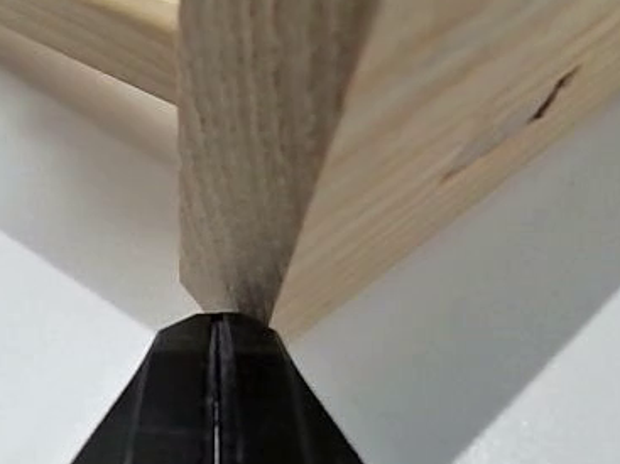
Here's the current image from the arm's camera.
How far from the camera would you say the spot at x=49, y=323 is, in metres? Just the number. 0.116
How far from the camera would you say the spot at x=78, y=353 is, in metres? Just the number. 0.111
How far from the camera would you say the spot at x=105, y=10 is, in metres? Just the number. 0.150
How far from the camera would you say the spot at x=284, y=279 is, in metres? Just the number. 0.085
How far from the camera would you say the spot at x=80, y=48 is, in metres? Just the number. 0.162
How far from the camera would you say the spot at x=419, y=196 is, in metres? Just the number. 0.112
